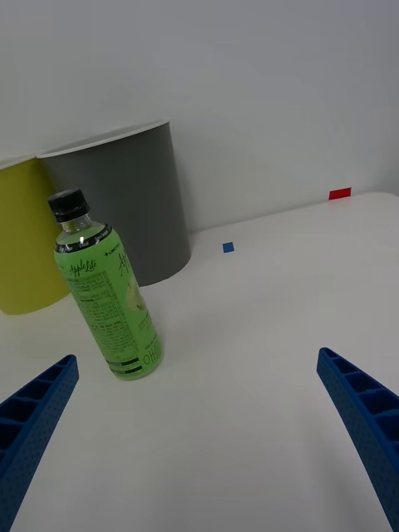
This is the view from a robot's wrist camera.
Measured along its longest side, the green bottle seen at (96, 267) is about twenty centimetres.
The span of the green bottle seen at (96, 267) from edge to edge is six centimetres.
Of the gray bin seen at (136, 184) and the green bottle seen at (96, 267), nearest the camera position is the green bottle.
The estimated distance from the gray bin seen at (136, 184) to the green bottle seen at (96, 267) is twenty centimetres.
